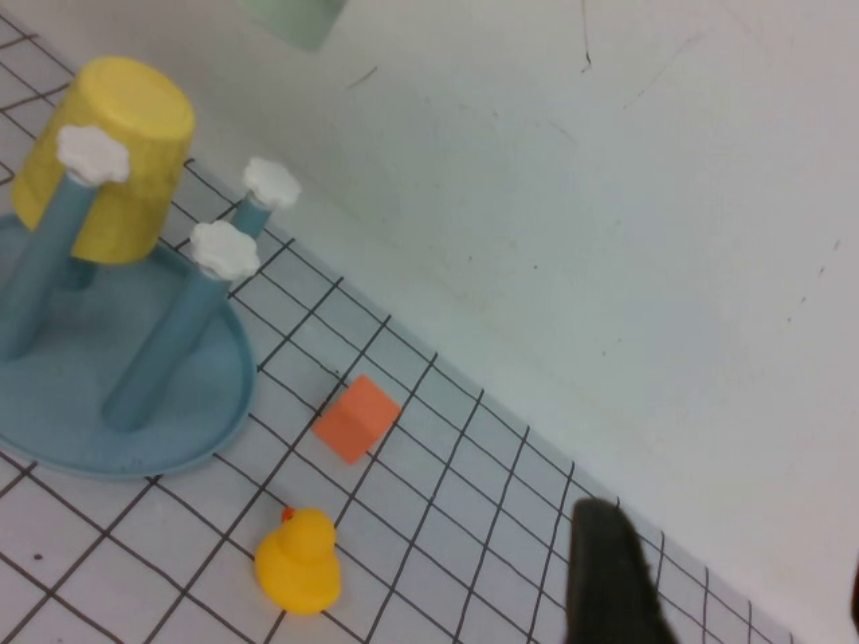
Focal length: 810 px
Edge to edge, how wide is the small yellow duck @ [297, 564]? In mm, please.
That'd be about 40 mm.
